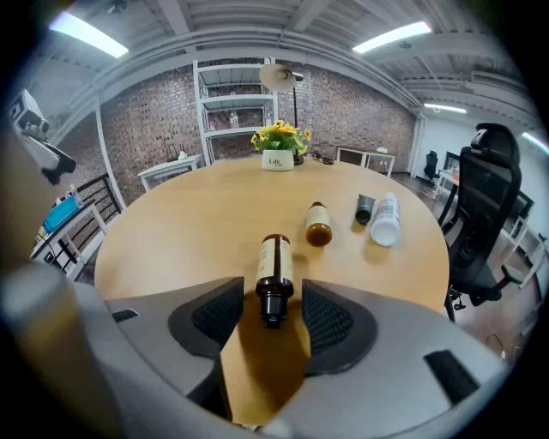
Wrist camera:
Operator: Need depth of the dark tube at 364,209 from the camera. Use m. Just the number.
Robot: 0.171
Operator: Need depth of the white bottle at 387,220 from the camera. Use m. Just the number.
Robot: 0.131
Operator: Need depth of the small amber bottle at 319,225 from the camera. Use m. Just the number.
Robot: 0.142
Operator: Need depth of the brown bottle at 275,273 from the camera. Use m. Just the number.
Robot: 0.095
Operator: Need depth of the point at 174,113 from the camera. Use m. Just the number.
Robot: 1.495
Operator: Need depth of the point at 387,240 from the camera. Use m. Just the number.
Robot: 0.133
